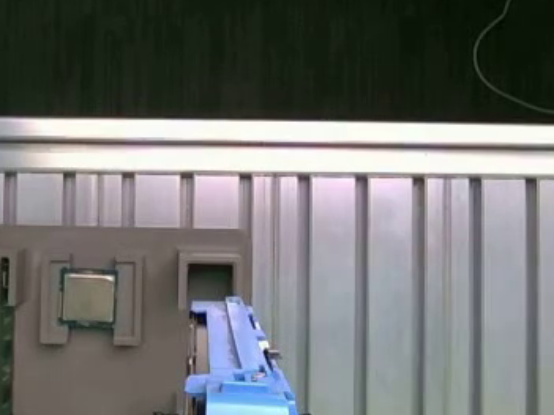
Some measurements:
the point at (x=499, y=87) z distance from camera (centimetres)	134
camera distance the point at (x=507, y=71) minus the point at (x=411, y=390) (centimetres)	89
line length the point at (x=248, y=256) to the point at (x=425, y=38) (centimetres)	102
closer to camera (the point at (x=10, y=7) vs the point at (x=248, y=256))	point at (x=248, y=256)
